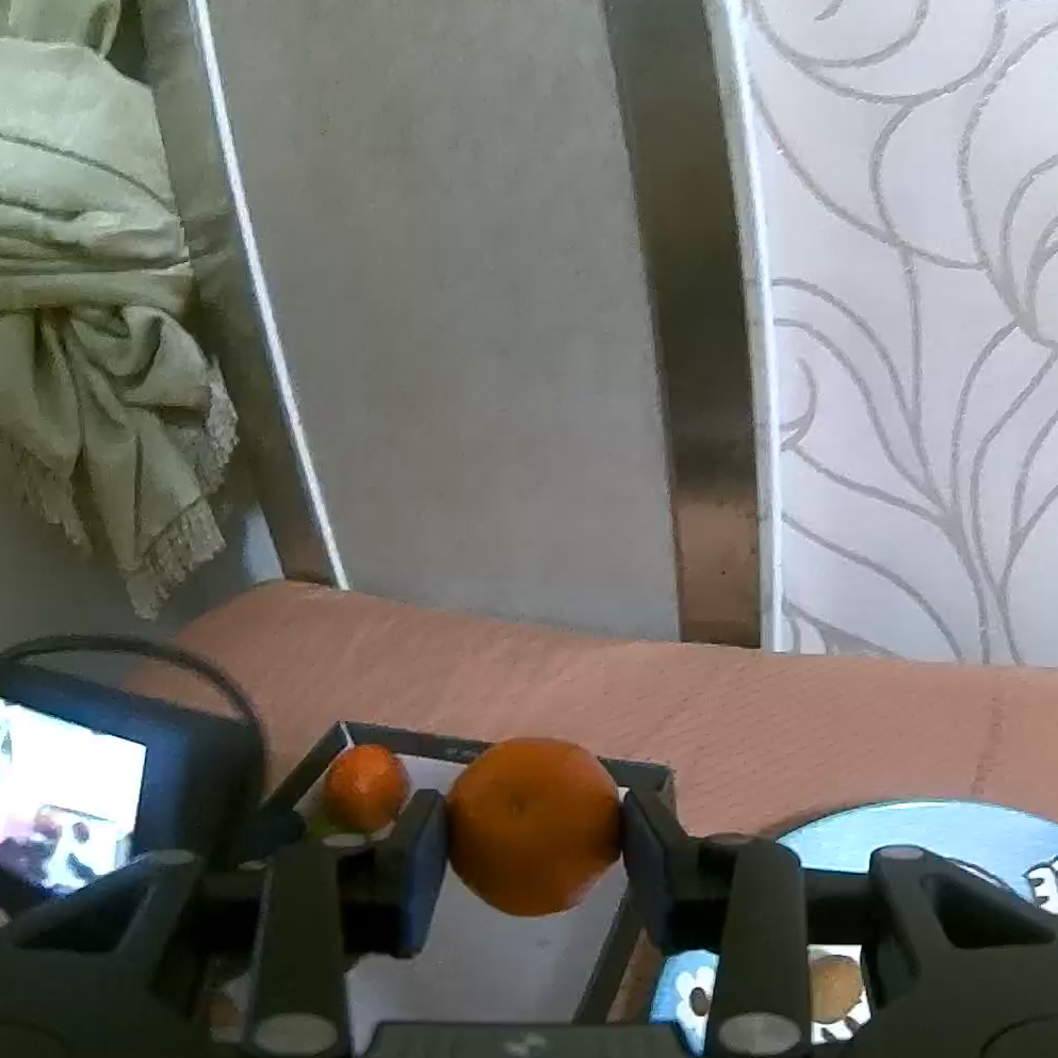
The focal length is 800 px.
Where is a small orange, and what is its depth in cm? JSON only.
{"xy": [531, 812], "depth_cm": 12.8}
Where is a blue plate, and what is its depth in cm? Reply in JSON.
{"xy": [1040, 860], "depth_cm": 26.2}
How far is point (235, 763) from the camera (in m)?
0.177
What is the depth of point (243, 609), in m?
0.608
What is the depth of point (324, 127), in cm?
43.0
